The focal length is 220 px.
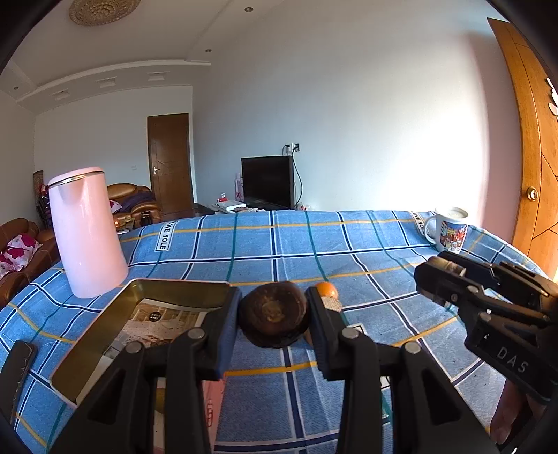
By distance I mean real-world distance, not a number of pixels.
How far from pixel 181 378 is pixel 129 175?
4.410 metres

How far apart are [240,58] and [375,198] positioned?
241.0cm

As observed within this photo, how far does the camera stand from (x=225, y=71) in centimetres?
233.2

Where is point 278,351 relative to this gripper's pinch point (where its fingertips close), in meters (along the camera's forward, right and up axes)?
(0.068, 0.006, -0.081)

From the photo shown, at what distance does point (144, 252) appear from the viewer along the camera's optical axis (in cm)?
39.8

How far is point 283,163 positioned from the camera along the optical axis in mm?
1635

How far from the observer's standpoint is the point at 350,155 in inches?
52.97

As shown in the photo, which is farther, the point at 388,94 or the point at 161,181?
the point at 161,181

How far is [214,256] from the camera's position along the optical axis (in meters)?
0.393

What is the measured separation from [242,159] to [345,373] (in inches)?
89.03

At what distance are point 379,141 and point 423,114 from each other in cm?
36.1

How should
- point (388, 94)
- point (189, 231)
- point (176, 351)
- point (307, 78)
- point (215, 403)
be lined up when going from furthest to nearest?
point (307, 78)
point (388, 94)
point (189, 231)
point (215, 403)
point (176, 351)

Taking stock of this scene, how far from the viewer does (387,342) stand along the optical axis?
192 millimetres

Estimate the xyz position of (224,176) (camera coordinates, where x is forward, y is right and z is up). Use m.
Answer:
(3.025, -0.726, 0.922)

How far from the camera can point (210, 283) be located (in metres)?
0.244

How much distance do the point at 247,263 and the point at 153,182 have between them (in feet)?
13.890

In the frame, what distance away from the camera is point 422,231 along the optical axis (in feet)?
1.457

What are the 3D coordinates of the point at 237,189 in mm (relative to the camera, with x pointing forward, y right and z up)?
(2489, -422, 588)

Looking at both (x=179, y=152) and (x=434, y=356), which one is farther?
(x=179, y=152)

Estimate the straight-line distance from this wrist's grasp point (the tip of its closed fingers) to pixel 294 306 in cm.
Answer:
3.1

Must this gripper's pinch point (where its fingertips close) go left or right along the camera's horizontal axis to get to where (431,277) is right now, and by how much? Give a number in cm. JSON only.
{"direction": "right", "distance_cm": 10.3}

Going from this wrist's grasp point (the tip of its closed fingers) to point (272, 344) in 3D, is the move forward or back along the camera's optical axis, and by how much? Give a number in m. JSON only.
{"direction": "back", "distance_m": 0.036}

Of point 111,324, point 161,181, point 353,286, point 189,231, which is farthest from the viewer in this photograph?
point 161,181

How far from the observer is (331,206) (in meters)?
1.601

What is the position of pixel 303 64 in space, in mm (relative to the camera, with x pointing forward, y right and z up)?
(1353, 264, 1479)

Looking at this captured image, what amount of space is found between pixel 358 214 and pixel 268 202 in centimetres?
152.8

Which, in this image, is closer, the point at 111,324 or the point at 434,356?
the point at 434,356
